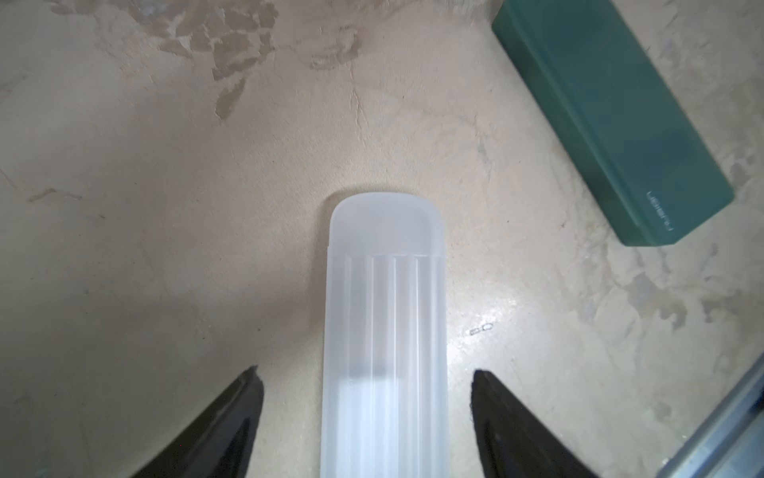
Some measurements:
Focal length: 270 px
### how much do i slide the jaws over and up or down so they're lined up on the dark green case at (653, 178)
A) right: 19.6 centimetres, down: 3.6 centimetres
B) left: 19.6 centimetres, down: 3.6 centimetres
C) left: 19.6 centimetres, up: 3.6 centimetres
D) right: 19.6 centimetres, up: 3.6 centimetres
D)

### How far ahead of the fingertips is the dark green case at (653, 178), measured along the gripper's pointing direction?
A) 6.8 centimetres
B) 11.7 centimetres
B)

